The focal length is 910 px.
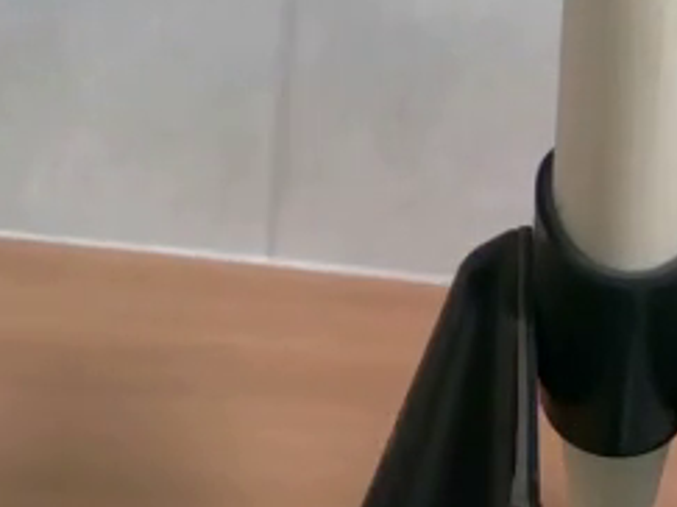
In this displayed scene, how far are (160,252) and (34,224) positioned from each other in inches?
3.99

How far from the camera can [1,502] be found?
1.681 feet

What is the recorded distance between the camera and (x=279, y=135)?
0.69 meters

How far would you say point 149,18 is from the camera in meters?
0.64

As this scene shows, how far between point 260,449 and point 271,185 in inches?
9.00

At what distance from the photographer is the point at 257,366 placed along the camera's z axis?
2.054 feet

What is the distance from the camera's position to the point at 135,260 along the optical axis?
694 mm

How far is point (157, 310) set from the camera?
657 millimetres

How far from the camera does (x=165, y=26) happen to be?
2.108ft

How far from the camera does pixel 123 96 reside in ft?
2.23

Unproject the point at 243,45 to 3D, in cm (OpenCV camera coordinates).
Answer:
(-5.9, -14.0, 65.0)

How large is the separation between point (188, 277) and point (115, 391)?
124mm

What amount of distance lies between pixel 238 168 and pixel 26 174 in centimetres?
14.8

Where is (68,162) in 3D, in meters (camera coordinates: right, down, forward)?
(-0.188, -0.064, 0.714)

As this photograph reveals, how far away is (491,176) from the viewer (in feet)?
2.32

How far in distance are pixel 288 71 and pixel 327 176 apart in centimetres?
9.1

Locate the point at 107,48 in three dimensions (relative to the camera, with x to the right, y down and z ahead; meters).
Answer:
(-0.147, -0.135, 0.655)
